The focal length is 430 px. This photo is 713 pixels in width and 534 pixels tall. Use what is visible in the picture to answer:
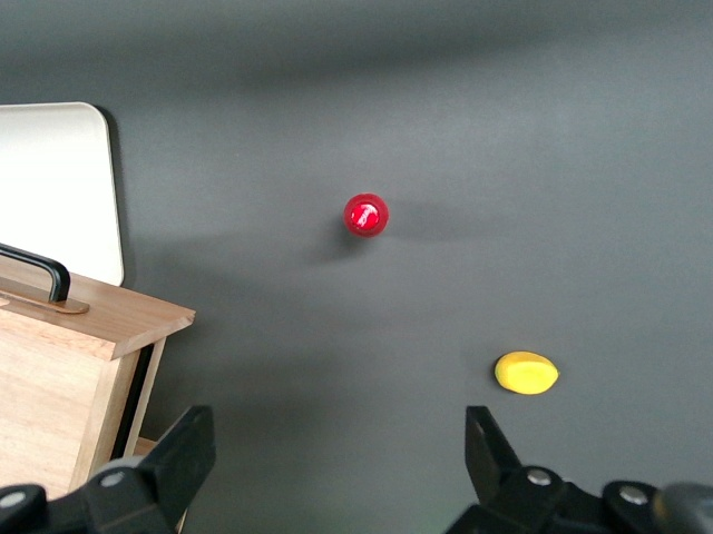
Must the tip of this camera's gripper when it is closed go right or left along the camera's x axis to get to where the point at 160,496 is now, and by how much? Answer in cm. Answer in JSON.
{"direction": "left", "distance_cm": 4.2}

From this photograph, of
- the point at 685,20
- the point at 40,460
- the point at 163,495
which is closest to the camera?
the point at 163,495

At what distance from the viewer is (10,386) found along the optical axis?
1.289 feet

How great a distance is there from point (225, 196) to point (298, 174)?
107 millimetres

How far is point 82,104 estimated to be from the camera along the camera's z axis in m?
0.582

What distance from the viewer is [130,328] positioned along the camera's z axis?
0.359 m

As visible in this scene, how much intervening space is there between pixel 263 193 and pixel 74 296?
28.3 cm

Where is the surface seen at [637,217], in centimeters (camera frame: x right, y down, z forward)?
(39.4, -7.2, 60.7)

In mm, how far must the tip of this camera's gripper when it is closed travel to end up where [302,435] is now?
535

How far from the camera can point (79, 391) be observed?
0.392 m

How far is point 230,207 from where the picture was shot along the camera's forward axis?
1.982 ft

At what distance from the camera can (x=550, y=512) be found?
8.5 centimetres

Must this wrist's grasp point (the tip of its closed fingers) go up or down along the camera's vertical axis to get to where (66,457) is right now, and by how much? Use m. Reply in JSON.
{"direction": "down", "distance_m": 0.124}

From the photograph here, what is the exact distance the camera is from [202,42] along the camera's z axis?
578mm

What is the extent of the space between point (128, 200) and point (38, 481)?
359mm

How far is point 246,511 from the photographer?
65.9 cm

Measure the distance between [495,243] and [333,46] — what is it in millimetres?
352

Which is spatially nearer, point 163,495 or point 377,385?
point 163,495

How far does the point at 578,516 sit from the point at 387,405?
57.0cm

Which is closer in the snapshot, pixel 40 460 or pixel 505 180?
pixel 40 460

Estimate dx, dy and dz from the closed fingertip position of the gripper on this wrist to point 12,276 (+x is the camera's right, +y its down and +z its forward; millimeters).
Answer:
(-288, -46, 207)

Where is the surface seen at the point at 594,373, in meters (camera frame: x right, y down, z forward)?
(0.346, 0.157, 0.633)

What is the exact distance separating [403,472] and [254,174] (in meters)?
0.495

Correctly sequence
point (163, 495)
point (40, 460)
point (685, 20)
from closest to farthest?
point (163, 495)
point (40, 460)
point (685, 20)

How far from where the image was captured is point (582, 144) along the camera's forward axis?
59.5cm

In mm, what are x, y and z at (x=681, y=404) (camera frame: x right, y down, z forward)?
(481, 206, 640)

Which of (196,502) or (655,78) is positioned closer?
(655,78)
